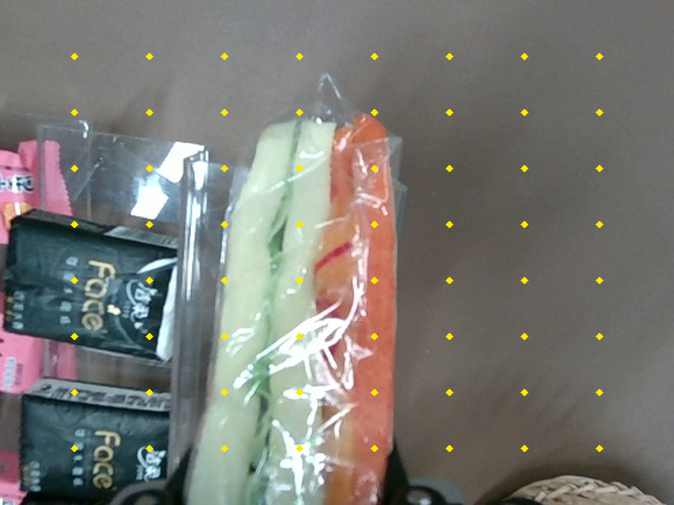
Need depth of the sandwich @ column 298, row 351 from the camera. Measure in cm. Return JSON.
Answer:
{"result_cm": 13.0}
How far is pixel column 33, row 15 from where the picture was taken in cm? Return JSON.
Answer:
{"result_cm": 30.6}
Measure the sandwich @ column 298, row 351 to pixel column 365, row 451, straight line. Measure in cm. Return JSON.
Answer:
{"result_cm": 2.9}
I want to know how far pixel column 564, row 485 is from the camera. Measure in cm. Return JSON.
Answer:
{"result_cm": 36.5}
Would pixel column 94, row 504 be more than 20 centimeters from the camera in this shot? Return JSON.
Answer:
{"result": true}
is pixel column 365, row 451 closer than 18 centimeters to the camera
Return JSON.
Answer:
{"result": true}
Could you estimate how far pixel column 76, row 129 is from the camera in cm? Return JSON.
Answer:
{"result_cm": 31.7}
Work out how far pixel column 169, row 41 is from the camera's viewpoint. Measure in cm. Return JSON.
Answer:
{"result_cm": 31.2}
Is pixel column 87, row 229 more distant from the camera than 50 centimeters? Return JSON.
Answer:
{"result": false}
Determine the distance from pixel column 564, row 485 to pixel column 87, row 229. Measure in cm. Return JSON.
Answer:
{"result_cm": 35.0}
